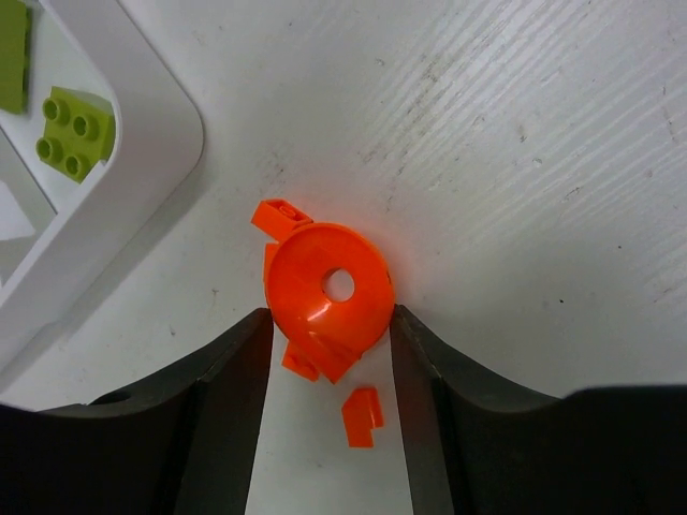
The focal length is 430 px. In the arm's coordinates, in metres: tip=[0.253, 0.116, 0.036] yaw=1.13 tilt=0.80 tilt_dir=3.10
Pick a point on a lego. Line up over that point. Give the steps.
Lego: pixel (77, 140)
Spot straight below the gripper: (333, 314)
Error right in the image ≈ -0.101 m
Error up in the image ≈ 0.065 m
Image right, in the arm's axes = (cos(yaw), sin(yaw)) = (cos(1.13), sin(1.13)) = (0.427, 0.904)
Image up, in the arm's axes = (-sin(yaw), cos(yaw)) = (-0.904, 0.427)
Move = error right * image right + error up * image up = -0.101 * (0.427, 0.904) + 0.065 * (-0.904, 0.427) = (-0.102, -0.064) m
Goal = tip + move = (0.253, 0.116) + (-0.102, -0.064) = (0.151, 0.052) m
Length of the move = sqrt((-0.102)^2 + (-0.064)^2) = 0.120 m
Lined up to begin with (within 0.02 m)? 0.120 >= 0.02, so no
